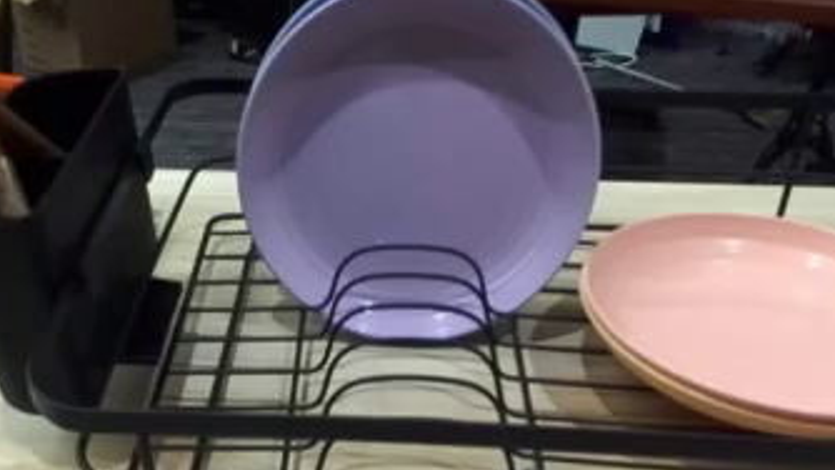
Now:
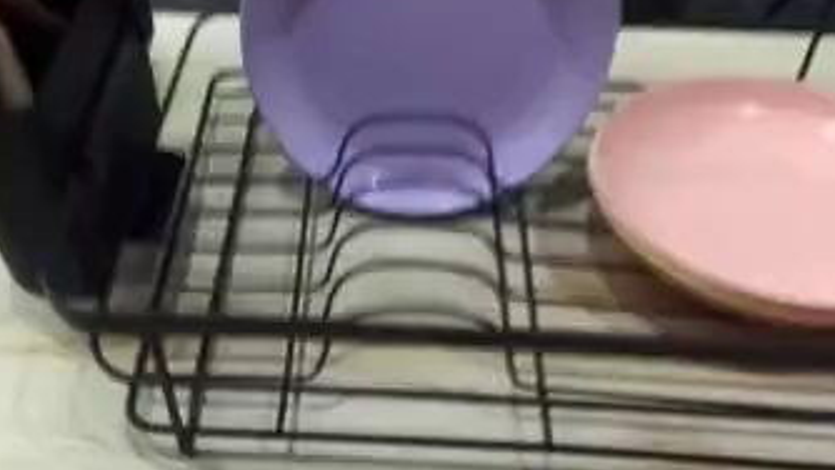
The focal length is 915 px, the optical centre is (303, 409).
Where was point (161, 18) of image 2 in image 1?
[161, 169]
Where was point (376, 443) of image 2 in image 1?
out of view
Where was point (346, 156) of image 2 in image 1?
[340, 283]
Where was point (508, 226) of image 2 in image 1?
[504, 349]
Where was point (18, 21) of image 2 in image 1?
[21, 152]
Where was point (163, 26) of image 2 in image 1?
[163, 173]
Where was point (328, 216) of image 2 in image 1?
[323, 341]
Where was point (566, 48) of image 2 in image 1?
[550, 184]
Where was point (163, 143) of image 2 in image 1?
[160, 272]
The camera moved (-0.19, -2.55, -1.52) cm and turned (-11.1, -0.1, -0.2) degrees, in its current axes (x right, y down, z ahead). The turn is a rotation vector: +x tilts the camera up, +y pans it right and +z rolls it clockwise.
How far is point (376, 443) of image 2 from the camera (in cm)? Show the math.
In image 1: out of view, so can't triangulate
Depth by eye ~ 39.0 cm
